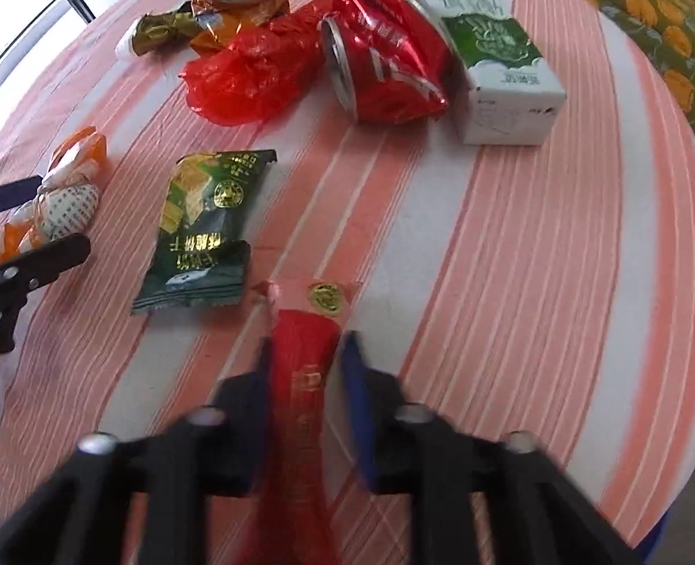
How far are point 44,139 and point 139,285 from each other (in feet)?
0.674

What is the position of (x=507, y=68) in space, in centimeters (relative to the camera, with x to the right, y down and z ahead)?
(7.3, -9.1, 12.3)

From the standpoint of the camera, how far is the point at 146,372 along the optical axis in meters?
0.138

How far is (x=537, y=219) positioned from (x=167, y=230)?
0.550 ft

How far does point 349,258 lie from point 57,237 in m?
0.158

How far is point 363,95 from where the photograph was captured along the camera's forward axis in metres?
0.133

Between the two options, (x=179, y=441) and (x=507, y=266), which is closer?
(x=179, y=441)

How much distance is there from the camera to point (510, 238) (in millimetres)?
142

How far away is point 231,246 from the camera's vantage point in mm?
137

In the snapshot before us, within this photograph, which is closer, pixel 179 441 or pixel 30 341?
pixel 179 441

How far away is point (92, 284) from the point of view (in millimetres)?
155

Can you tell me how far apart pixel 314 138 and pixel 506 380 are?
14.1 centimetres

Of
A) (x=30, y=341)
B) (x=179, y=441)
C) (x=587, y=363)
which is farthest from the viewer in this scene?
(x=30, y=341)

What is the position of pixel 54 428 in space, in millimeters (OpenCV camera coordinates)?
(-155, 84, 132)

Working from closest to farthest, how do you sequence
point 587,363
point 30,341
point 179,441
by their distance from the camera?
point 179,441, point 587,363, point 30,341

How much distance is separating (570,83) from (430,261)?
161mm

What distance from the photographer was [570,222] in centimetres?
14.2

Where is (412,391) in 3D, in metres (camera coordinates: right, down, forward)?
(0.025, 0.041, 0.129)

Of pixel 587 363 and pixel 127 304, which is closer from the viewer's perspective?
pixel 587 363

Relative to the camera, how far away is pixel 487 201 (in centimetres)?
14.8

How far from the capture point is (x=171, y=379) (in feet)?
0.449

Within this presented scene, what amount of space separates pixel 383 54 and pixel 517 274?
0.343 feet

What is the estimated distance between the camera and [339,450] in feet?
0.408
